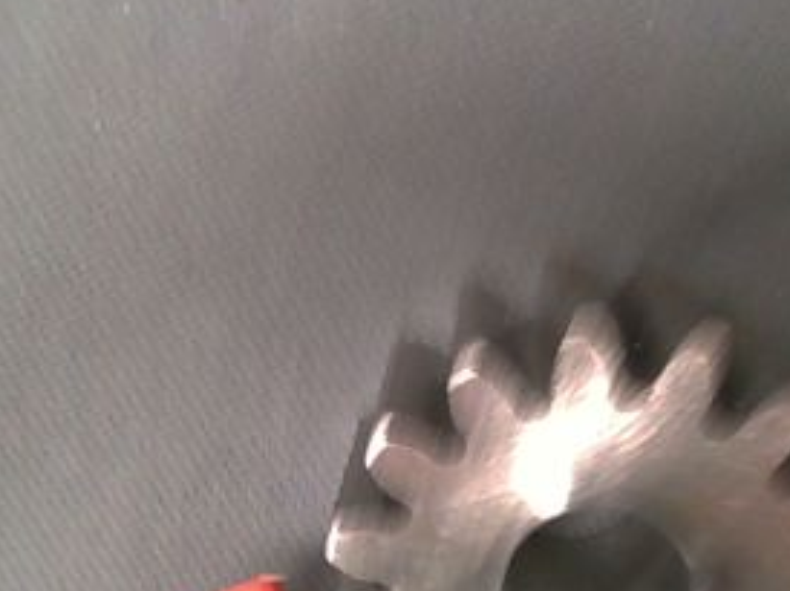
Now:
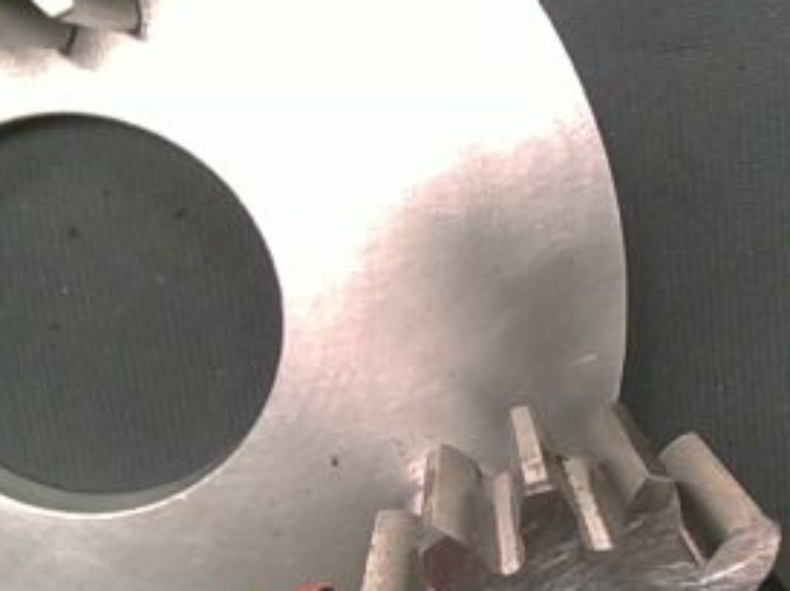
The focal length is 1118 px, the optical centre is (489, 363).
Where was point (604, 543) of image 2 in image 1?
moved
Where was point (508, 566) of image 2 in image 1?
moved
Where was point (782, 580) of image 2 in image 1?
on the gripper
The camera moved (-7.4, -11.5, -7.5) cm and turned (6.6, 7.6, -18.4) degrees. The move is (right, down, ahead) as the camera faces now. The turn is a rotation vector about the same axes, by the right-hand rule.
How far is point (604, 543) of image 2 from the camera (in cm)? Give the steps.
Match in image 1: it moved, so can't triangulate
Depth ≈ 7.8 cm
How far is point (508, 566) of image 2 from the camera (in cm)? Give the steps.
Match in image 1: it moved, so can't triangulate
Depth ≈ 7.9 cm
